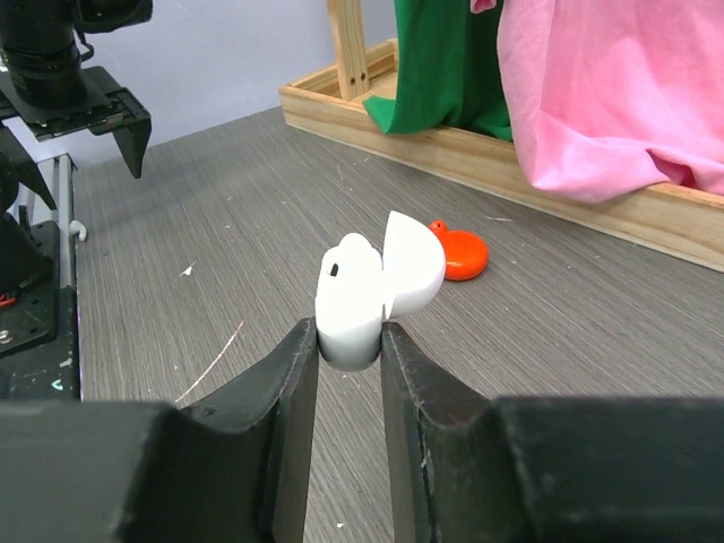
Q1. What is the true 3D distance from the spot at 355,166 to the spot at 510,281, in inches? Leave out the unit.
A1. 9.6

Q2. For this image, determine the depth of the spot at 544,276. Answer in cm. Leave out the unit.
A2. 35.1

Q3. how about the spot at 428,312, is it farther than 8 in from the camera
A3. yes

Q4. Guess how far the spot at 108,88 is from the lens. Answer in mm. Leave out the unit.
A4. 455

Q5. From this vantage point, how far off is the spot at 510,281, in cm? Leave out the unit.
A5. 35.1

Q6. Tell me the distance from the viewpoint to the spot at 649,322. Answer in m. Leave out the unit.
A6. 0.305

